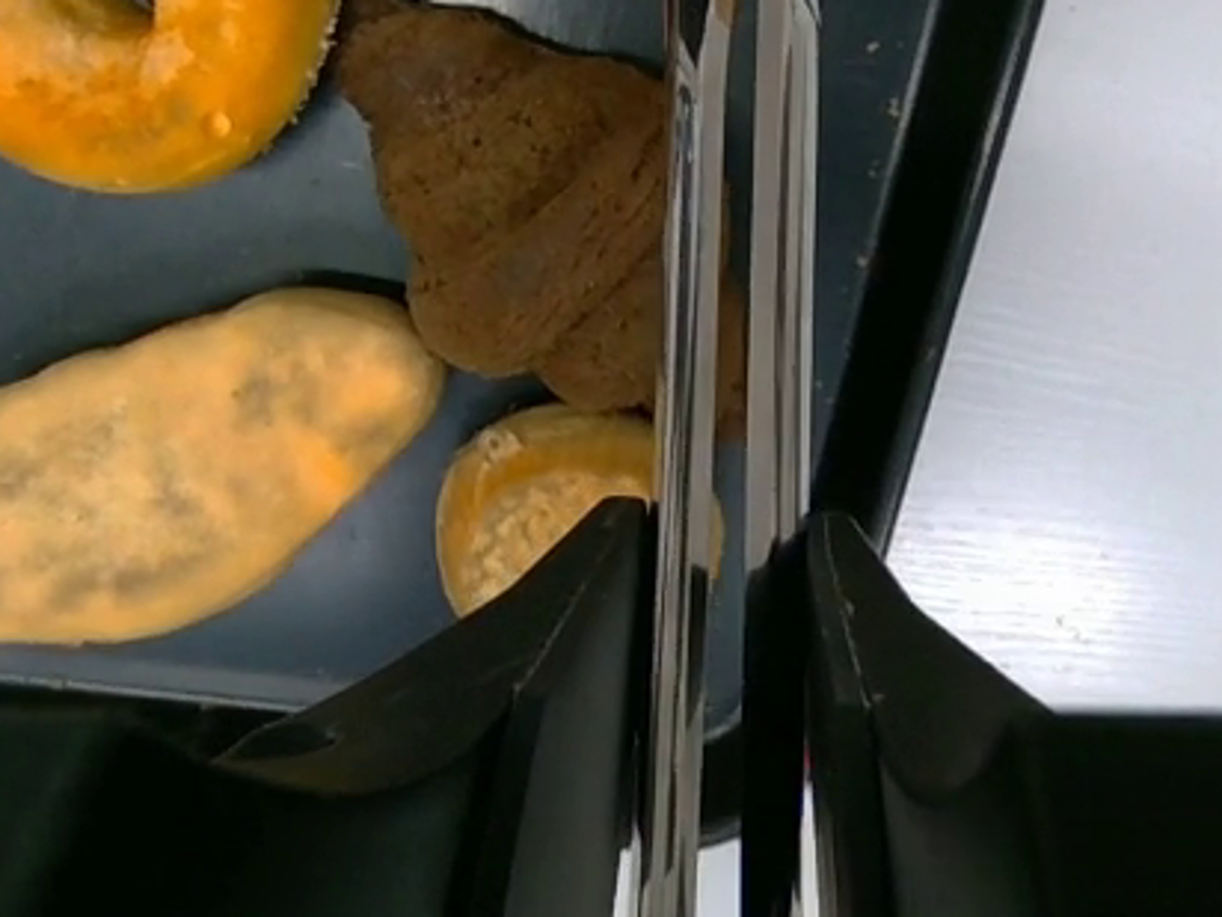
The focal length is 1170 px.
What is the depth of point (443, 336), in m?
0.229
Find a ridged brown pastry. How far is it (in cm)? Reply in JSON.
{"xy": [520, 149], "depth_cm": 21.3}
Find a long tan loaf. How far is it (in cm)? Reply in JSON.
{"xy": [120, 494], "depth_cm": 22.9}
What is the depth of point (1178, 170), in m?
0.283
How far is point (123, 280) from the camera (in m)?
0.251
